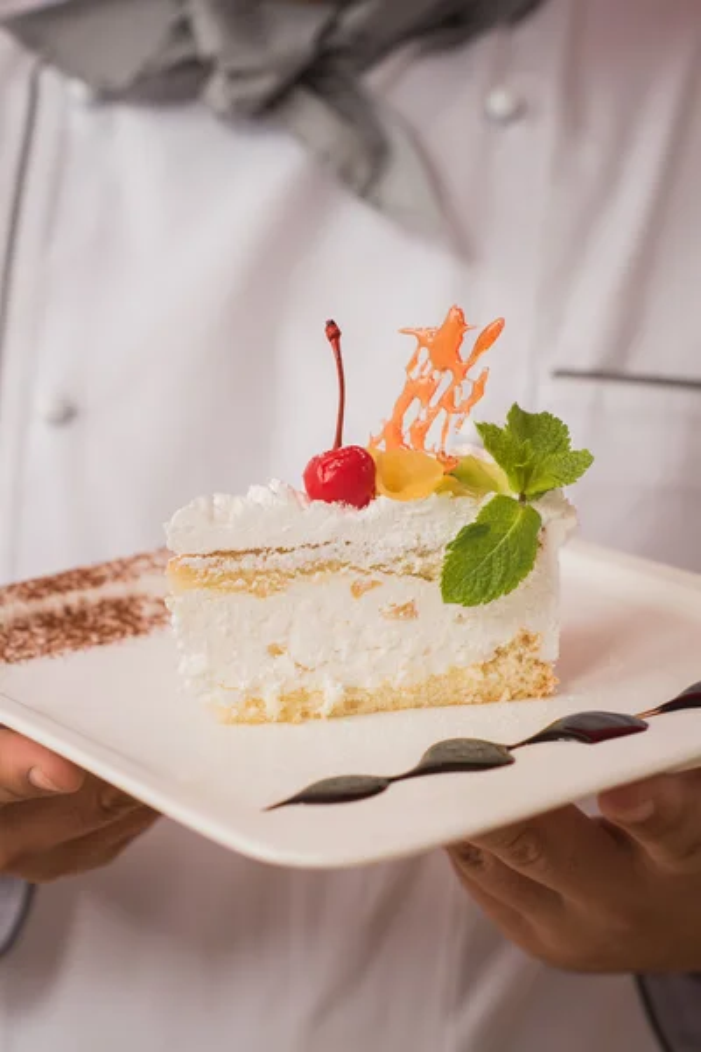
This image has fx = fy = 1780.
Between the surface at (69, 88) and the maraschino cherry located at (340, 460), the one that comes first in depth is the maraschino cherry located at (340, 460).
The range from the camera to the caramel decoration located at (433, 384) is 482 mm.
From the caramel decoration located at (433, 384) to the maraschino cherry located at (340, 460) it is 33 mm.
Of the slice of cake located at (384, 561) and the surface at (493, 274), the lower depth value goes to the slice of cake located at (384, 561).
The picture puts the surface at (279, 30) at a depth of 574 mm.
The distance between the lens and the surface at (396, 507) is 481 mm.
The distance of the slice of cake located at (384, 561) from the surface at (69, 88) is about 215 mm.
